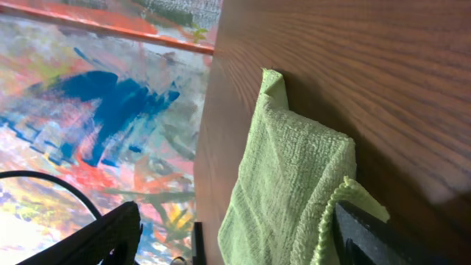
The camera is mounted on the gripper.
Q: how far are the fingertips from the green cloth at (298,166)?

8.5 cm.

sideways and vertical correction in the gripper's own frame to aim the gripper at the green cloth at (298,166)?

4.5 cm right; 2.0 cm down.

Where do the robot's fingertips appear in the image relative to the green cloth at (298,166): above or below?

Below.

